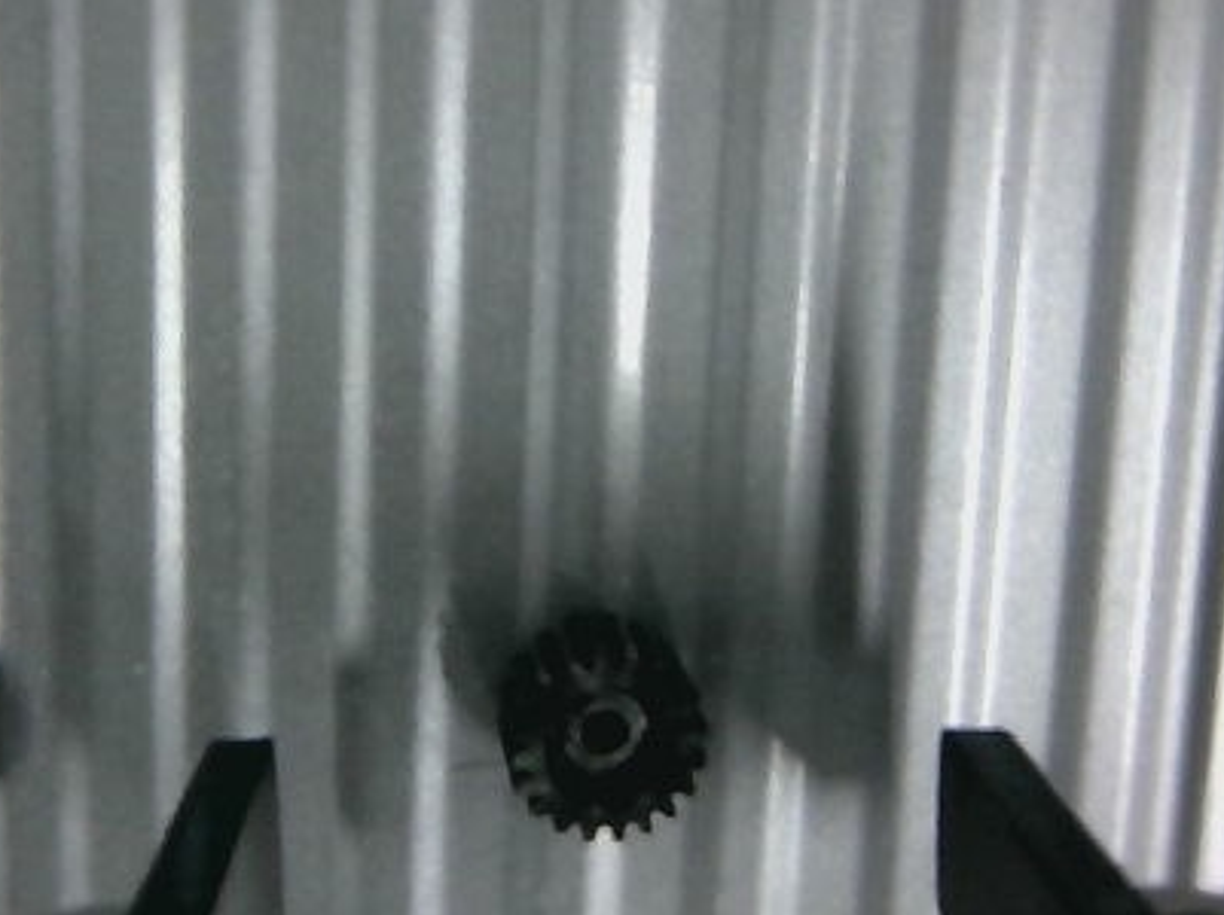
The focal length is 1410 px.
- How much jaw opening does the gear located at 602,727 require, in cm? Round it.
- 2 cm
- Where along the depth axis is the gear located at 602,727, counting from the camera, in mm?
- 154 mm
